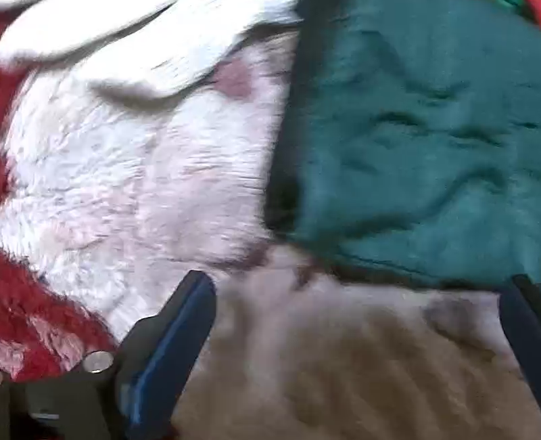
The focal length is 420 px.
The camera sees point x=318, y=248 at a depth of 15 cm.
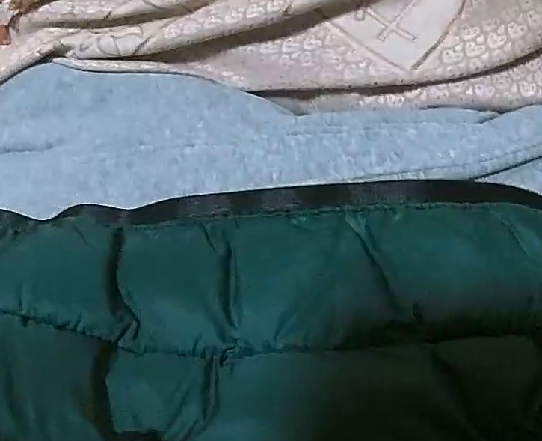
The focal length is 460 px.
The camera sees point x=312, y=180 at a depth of 27 cm.
